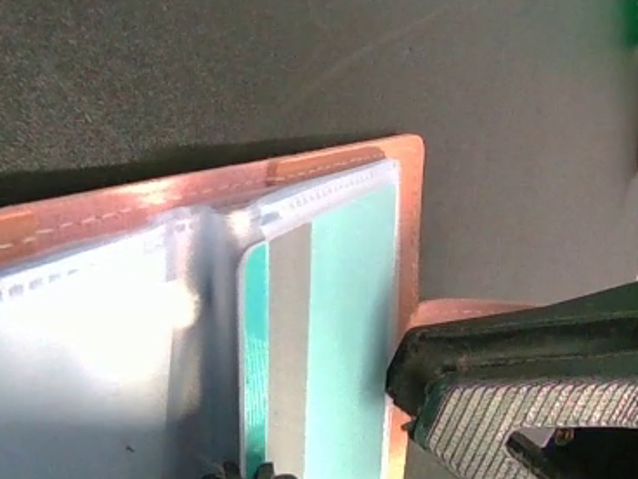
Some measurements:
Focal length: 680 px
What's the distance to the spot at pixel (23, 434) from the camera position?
0.065 metres from the camera.
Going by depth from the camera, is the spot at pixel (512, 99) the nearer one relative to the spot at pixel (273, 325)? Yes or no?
no
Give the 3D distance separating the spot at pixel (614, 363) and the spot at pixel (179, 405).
Just about 0.080 metres.
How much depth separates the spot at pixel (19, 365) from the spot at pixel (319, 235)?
It's 0.043 metres deeper.
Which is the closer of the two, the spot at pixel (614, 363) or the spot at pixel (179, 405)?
The spot at pixel (179, 405), I think.
